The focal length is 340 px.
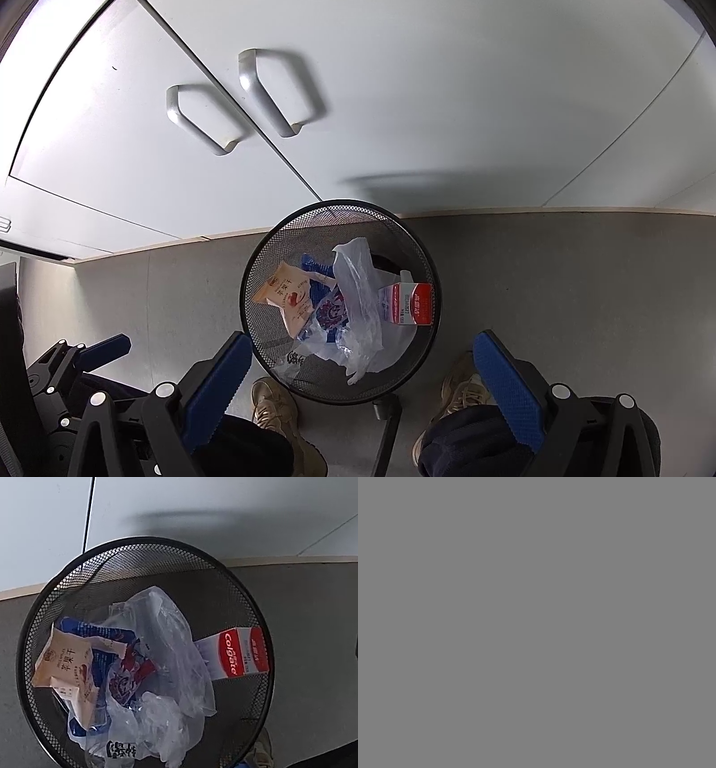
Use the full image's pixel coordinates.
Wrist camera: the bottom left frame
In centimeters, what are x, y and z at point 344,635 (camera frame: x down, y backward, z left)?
(1.7, -69.7, -37.8)

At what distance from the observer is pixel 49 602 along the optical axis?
0.898 ft

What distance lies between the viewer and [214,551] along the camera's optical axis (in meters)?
0.44

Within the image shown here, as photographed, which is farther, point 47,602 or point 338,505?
point 338,505

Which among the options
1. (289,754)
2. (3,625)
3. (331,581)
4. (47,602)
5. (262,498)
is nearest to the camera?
(47,602)

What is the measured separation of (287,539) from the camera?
1.471ft

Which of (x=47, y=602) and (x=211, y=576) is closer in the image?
(x=47, y=602)

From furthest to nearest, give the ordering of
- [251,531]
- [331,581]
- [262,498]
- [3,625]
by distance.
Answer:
[331,581], [3,625], [251,531], [262,498]

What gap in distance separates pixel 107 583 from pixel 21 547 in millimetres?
93

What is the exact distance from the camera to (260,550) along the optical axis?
1.574ft

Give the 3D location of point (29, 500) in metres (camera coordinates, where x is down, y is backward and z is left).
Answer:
(-0.096, -0.226, 0.107)

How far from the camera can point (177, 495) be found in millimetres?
281

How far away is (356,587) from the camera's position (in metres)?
0.74

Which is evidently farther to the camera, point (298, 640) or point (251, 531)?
point (298, 640)

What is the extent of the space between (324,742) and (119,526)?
1.913 feet

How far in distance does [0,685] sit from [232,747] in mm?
357

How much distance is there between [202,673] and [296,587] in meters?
0.42

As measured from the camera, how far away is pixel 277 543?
457 millimetres

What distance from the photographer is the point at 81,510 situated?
264 millimetres

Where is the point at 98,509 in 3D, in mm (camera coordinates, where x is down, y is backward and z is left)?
(-98, -271, 64)

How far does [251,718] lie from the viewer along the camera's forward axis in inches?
13.11

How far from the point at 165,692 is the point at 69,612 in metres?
0.13

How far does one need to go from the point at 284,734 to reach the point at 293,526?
384mm
